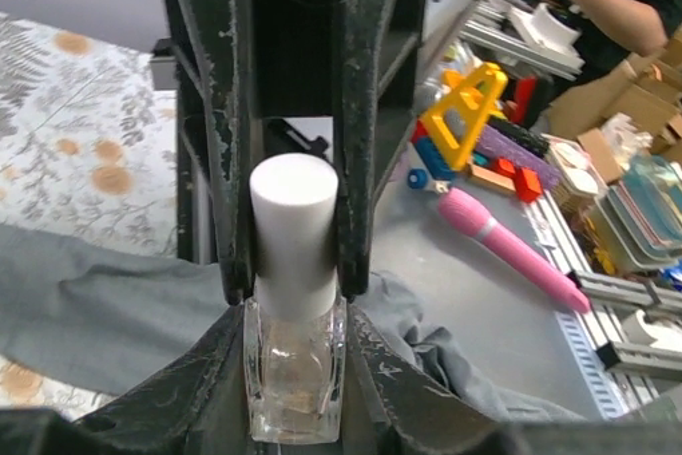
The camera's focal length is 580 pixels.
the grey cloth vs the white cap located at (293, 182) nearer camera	white cap
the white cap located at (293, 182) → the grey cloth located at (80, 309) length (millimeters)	372
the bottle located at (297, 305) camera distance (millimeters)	113
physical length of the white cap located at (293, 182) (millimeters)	33
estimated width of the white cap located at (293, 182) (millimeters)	13
